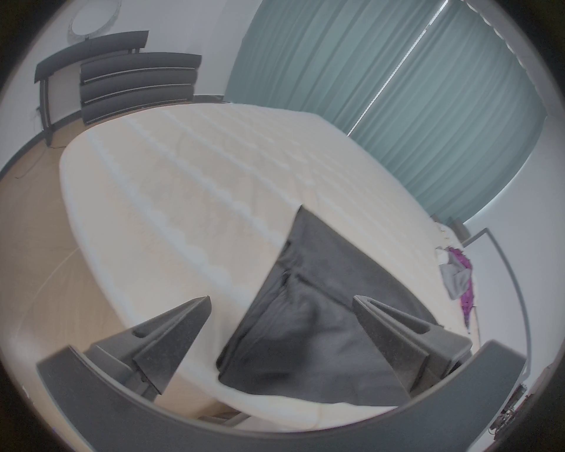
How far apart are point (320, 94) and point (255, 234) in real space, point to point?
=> Measured in 3D, the distance from point (320, 94) to point (255, 234) is 1710 mm.
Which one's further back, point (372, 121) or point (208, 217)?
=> Between point (372, 121) and point (208, 217), the greater distance from the camera belongs to point (372, 121).
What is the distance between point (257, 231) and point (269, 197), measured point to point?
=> The straight-line distance between point (257, 231) and point (269, 197) is 64 mm.
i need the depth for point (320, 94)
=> The camera's distance to point (320, 94) comes out to 1192 mm.
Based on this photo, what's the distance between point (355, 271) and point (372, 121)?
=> The distance separating point (355, 271) and point (372, 121) is roughly 1590 mm.
